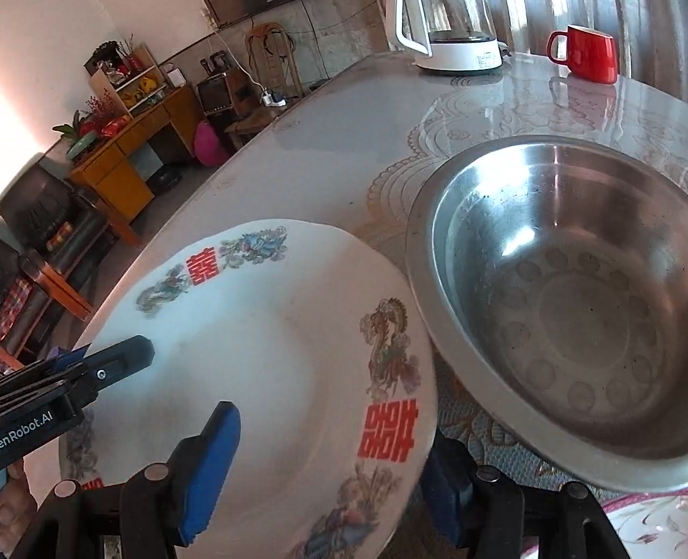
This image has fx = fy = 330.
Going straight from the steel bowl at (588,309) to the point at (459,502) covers 127 mm.
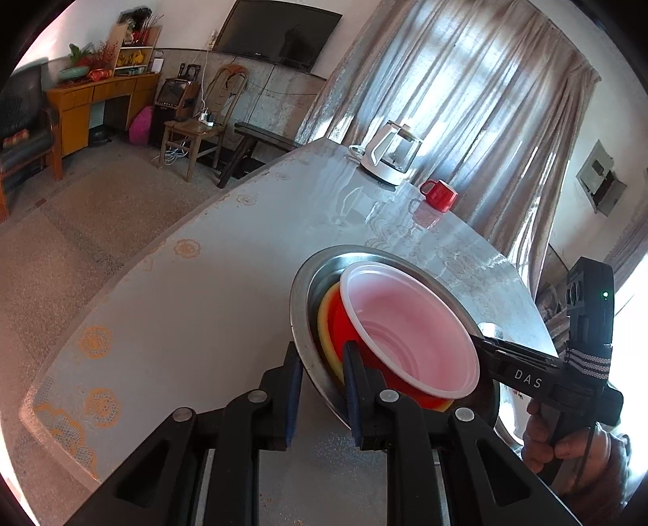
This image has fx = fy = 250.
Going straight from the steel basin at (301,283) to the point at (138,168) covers 2170 mm.
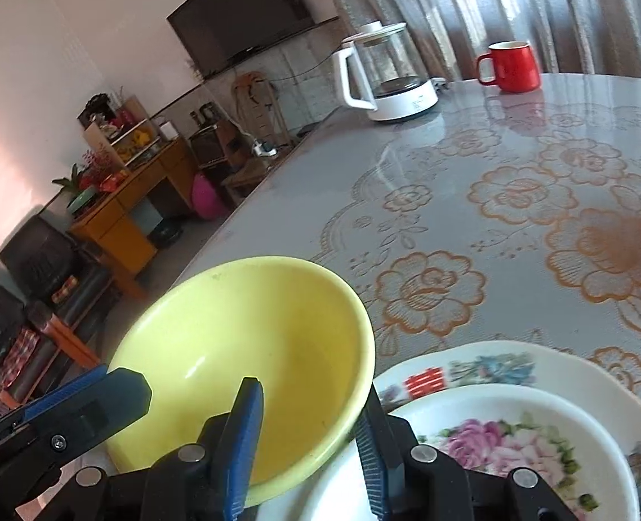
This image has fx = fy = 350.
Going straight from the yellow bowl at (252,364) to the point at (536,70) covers 645 mm.
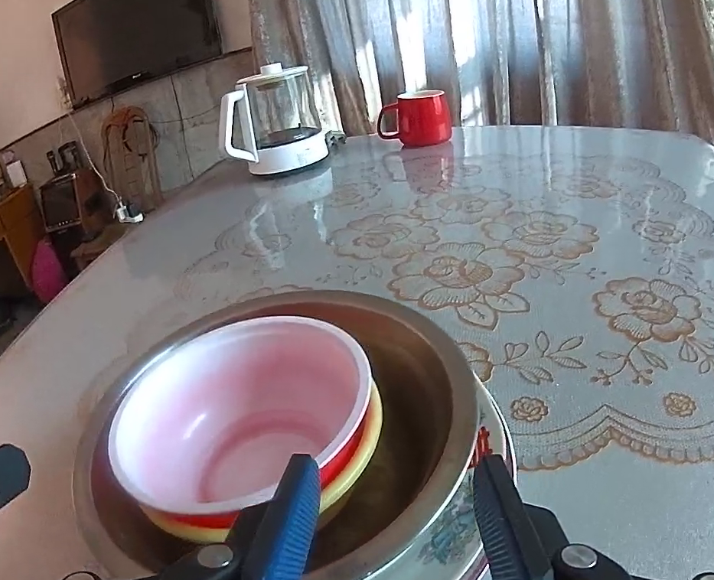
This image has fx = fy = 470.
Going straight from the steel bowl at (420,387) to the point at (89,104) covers 2641 mm.
